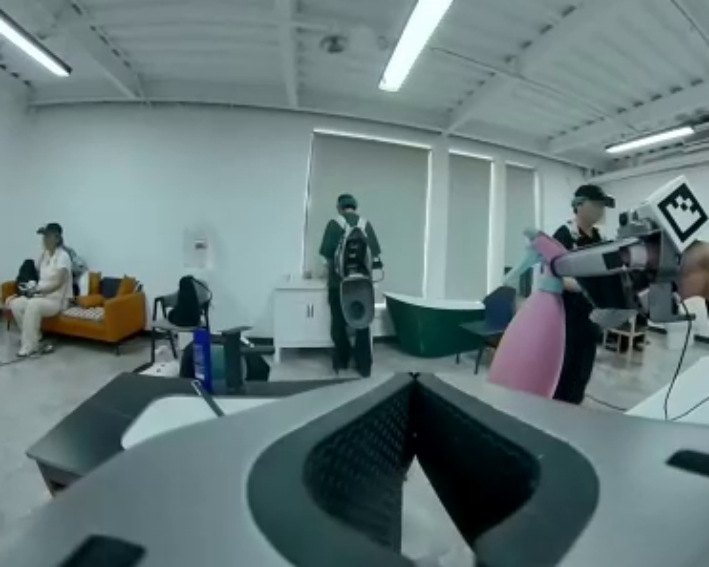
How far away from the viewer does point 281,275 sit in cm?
359.0

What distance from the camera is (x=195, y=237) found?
10.776 ft

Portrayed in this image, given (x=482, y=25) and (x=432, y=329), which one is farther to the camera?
(x=432, y=329)

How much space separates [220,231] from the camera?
3.40 m

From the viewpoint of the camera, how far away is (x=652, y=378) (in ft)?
6.61

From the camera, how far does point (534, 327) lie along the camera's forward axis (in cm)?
28.1

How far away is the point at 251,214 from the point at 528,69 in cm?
335.3

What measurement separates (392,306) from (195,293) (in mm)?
2074

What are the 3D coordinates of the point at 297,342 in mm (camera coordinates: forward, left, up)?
(3164, 613, -632)

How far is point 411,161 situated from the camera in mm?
3650

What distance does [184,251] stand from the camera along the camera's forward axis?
3.26 meters

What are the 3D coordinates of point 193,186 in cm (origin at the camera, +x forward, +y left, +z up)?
(327.6, 197.7, 109.2)

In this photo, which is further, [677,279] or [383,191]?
[383,191]

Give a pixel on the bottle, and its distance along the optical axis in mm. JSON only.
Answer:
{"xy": [534, 335], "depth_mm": 279}

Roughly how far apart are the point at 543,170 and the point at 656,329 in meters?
3.26

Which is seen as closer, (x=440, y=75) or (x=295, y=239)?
(x=440, y=75)

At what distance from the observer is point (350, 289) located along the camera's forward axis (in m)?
2.65

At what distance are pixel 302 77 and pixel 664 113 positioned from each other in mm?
4193
